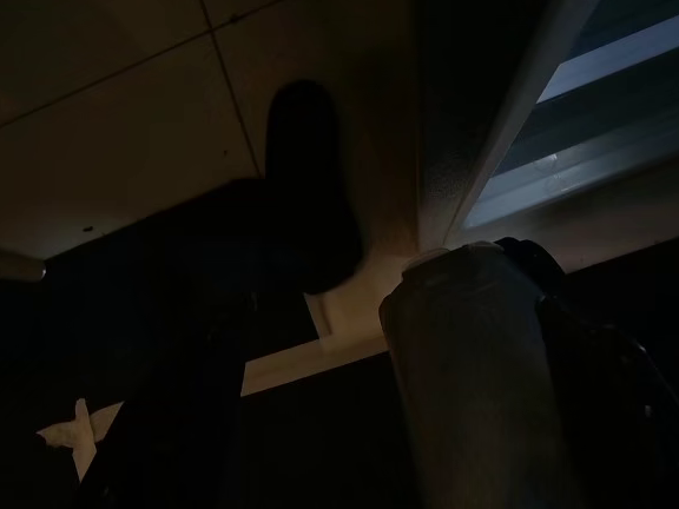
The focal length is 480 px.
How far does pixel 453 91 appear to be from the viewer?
0.340ft

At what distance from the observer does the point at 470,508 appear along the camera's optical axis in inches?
4.12

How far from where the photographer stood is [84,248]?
0.508 meters

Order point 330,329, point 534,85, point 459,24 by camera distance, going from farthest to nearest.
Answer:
point 330,329, point 534,85, point 459,24

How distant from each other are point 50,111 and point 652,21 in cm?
56.2

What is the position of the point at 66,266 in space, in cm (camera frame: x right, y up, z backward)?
(-28.3, -1.3, -50.8)

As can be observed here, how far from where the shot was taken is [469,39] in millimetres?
83

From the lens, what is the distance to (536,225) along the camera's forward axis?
42.1 centimetres

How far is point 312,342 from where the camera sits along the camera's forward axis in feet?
1.478

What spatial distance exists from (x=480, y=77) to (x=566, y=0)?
0.90 inches

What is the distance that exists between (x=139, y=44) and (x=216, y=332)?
0.521 m

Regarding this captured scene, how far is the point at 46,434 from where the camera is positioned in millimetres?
490

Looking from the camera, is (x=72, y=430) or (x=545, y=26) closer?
(x=545, y=26)

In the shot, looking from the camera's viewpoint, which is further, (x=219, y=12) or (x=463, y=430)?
(x=219, y=12)

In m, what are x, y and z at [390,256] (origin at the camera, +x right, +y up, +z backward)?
(0.049, -0.002, -0.453)

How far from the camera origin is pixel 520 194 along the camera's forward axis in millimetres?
351

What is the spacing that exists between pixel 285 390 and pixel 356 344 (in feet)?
0.256

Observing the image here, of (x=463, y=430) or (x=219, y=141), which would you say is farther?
(x=219, y=141)

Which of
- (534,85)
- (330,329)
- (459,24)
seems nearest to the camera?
(459,24)

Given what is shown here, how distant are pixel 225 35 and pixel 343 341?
1.094 ft

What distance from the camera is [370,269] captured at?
0.455 meters

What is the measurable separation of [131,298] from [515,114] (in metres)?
0.450

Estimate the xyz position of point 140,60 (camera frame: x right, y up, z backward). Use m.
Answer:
(-0.209, 0.205, -0.514)
